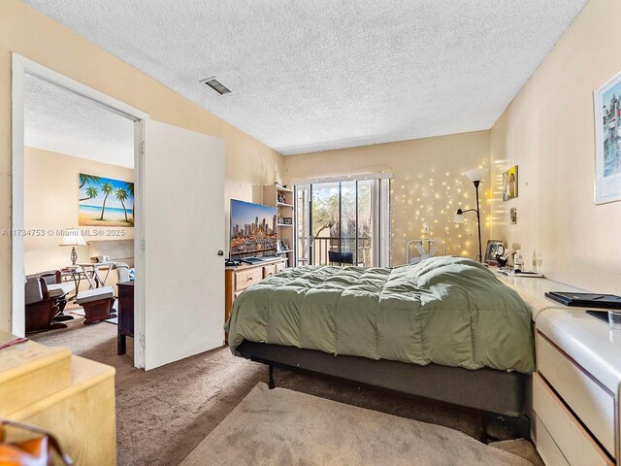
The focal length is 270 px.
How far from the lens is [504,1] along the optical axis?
1.66 meters

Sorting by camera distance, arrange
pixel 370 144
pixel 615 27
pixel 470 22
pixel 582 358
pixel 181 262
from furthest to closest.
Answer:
pixel 370 144, pixel 181 262, pixel 470 22, pixel 615 27, pixel 582 358

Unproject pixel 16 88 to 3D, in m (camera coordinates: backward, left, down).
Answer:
(-1.65, 1.79, -0.88)

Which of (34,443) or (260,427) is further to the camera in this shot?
(260,427)

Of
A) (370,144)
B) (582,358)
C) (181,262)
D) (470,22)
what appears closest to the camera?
(582,358)

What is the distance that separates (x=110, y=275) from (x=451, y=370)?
5.81m

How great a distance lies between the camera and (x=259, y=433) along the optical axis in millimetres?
1568

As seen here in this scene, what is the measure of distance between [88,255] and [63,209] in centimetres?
90

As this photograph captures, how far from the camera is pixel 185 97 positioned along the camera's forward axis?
2855 millimetres

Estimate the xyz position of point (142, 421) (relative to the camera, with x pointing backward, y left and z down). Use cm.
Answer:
(-169, 105, 118)

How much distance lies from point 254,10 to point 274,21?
0.15m

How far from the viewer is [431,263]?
94.3 inches

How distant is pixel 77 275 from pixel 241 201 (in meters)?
3.38

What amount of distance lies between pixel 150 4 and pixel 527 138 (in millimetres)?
3171

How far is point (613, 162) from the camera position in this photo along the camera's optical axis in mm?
1438

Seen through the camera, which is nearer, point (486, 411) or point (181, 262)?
point (486, 411)

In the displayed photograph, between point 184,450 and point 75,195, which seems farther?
point 75,195

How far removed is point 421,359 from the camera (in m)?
1.57

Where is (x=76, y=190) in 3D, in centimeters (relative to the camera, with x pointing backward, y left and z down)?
(-473, 410, -74)

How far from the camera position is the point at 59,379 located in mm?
714

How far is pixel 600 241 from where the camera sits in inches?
61.1

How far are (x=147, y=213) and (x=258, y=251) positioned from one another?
6.02 ft

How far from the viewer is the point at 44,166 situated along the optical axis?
434 centimetres
